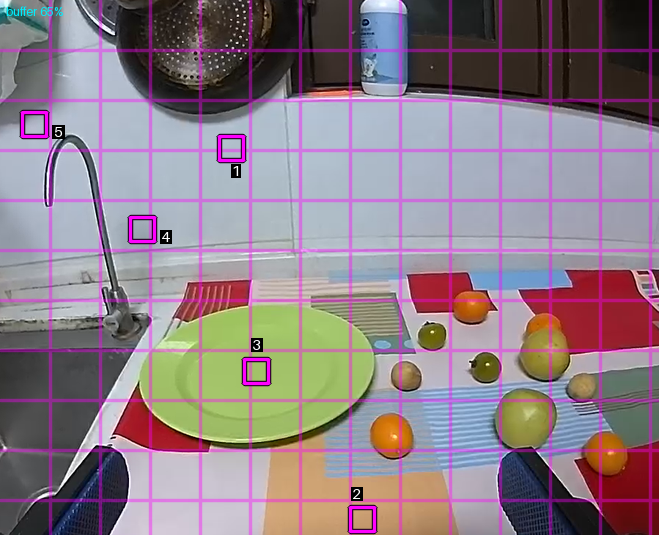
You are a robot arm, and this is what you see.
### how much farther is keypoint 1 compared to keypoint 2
0.289 m

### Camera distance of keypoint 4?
0.586 m

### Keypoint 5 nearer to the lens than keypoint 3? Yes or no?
No

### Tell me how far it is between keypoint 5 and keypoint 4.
0.231 m

